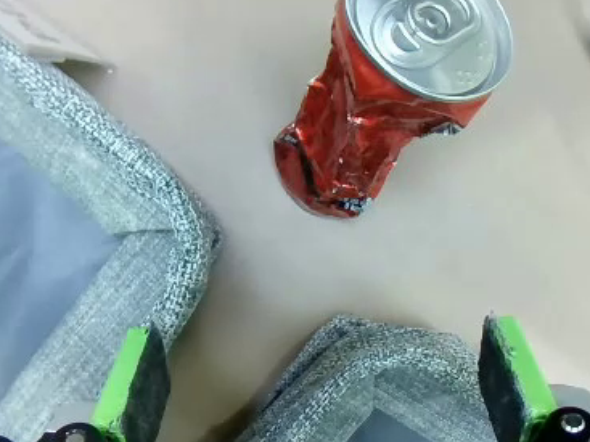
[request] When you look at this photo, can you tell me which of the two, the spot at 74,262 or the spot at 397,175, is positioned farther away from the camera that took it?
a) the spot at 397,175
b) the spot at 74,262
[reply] a
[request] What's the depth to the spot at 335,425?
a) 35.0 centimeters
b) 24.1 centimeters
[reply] b
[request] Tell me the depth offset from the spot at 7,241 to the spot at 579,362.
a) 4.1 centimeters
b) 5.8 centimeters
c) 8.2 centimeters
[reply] a
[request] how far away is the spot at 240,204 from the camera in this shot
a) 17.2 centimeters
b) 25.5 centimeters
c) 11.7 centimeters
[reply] b
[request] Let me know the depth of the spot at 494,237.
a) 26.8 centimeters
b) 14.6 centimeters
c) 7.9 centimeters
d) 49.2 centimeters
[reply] a
